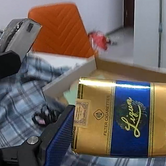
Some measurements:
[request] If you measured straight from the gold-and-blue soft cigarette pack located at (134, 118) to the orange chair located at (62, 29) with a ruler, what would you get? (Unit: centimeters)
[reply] About 97.0 centimeters
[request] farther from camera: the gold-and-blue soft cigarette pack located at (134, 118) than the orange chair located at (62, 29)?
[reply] Nope
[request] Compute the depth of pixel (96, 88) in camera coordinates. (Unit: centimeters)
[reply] About 11.4 centimeters
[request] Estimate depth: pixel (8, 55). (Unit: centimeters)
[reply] About 11.8 centimeters
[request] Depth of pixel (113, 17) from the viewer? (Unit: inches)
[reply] About 140.9 inches
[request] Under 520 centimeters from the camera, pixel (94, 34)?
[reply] Yep
